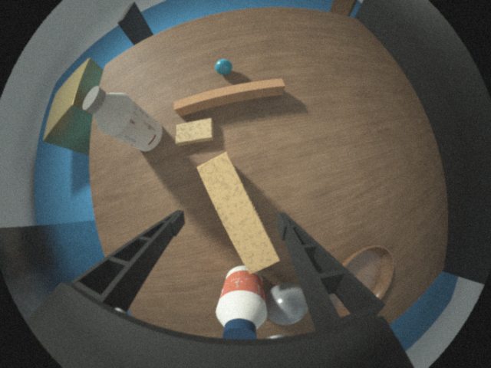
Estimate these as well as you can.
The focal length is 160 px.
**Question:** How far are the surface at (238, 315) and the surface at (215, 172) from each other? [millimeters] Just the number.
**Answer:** 141

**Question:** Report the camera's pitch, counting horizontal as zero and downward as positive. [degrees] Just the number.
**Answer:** 85

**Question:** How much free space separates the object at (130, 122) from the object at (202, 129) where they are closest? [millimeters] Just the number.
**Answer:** 31

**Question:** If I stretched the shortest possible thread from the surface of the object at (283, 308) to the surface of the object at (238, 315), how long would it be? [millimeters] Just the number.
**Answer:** 5

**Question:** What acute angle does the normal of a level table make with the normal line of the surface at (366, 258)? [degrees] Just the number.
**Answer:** 0

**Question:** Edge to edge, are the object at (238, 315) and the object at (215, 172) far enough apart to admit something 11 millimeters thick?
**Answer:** yes

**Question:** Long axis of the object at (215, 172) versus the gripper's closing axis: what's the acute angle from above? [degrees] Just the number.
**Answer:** 63

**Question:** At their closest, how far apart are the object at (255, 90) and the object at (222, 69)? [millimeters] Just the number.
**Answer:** 41

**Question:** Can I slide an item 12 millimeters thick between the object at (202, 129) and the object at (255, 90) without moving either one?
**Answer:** yes

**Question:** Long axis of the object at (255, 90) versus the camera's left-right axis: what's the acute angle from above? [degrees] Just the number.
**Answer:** 12

